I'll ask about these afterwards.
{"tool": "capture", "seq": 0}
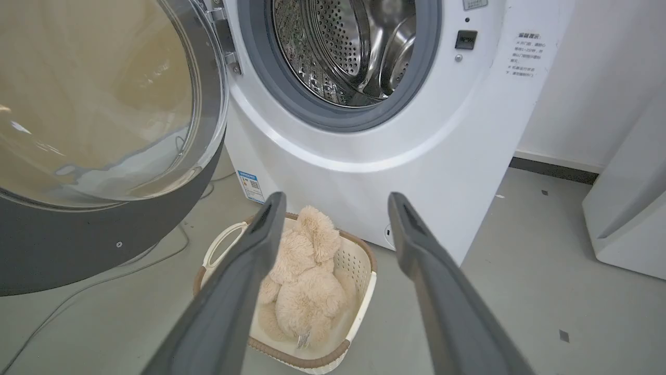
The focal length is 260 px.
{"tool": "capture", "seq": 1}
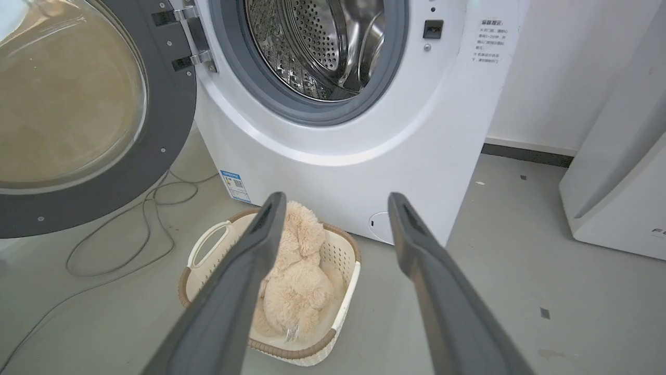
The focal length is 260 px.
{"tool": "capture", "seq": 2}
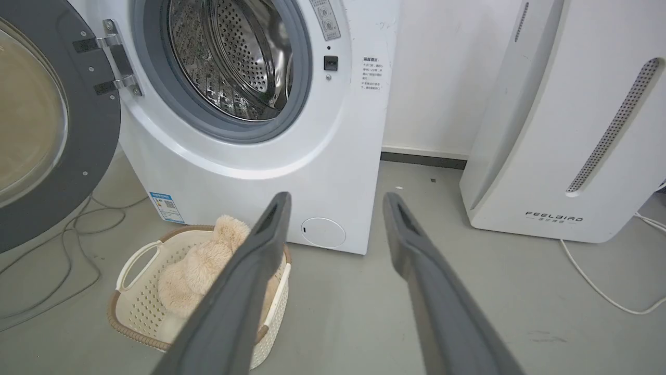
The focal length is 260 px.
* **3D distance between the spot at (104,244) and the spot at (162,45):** 602 millimetres.
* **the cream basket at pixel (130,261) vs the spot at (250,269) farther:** The cream basket at pixel (130,261).
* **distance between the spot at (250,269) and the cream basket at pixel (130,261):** 544 millimetres.
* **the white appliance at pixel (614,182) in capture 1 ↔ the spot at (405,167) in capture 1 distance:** 458 millimetres.
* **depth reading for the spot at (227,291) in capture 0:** 66 millimetres.
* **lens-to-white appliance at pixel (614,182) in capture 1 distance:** 502 millimetres.
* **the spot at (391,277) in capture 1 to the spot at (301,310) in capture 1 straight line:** 232 millimetres.
